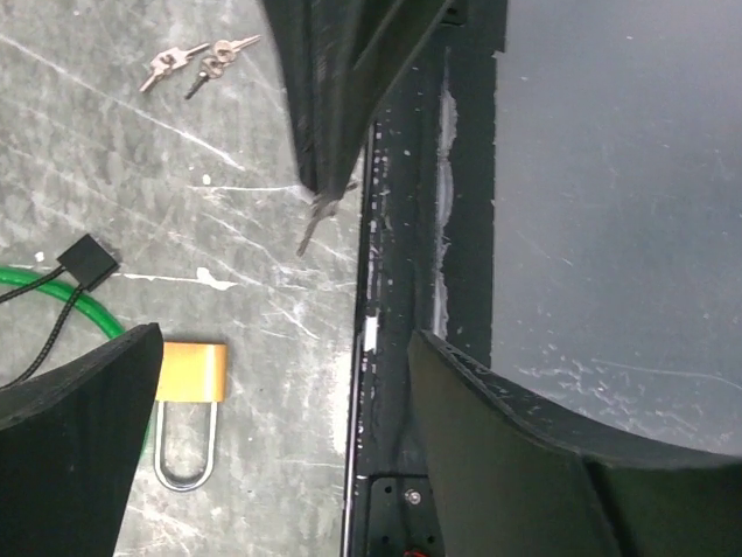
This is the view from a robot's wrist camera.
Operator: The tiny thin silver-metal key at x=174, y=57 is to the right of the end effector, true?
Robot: no
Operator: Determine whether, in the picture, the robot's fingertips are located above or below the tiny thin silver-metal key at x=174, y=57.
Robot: In the picture, the robot's fingertips are below the tiny thin silver-metal key at x=174, y=57.
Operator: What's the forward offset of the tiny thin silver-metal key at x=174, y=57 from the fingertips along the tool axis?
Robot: 0.325m more.
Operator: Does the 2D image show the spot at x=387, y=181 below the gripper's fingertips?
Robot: No.
